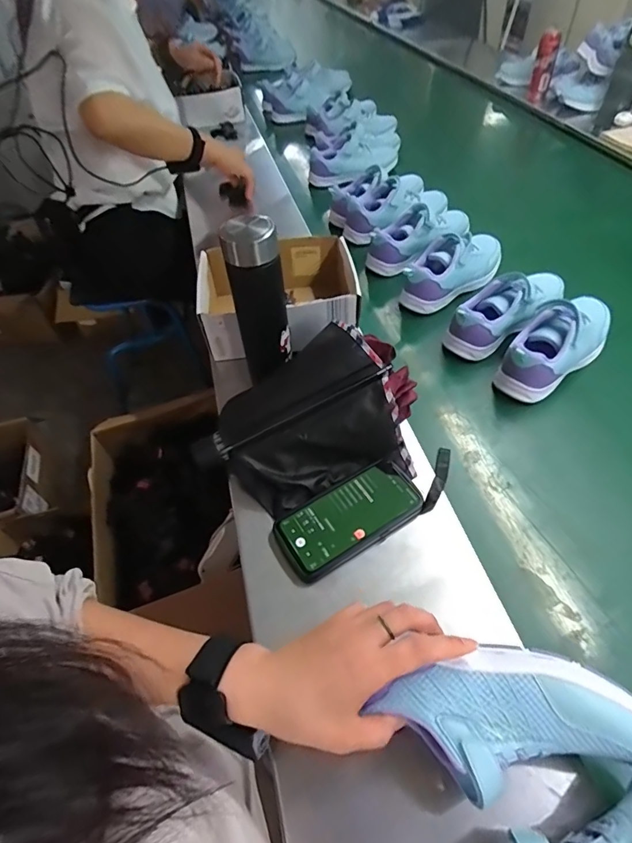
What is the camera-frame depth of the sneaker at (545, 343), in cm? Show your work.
Edges: (599, 300), (511, 398)
True span across the view ≈ 18.9 cm
Span in pixels = √((599 − 511)² + (398 − 300)²) = 132 px
Focal length ≈ 450 px
Depth = focal length × true span ÷ span in pixels = 450 × 18.9 ÷ 132 = 64.4 cm
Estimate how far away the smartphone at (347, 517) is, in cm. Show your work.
Edges: (285, 558), (411, 481)
True span across the view ≈ 16.5 cm
Span in pixels = √((411 − 285)² + (558 − 481)²) = 148 px
Depth = focal length × true span ÷ span in pixels = 450 × 16.5 ÷ 148 = 50.2 cm
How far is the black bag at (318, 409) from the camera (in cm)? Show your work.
Edges: (247, 493), (408, 372)
True span across the view ≈ 23.8 cm
Span in pixels = √((408 − 247)² + (493 − 372)²) = 201 px
Depth = focal length × true span ÷ span in pixels = 450 × 23.8 ÷ 201 = 53.3 cm
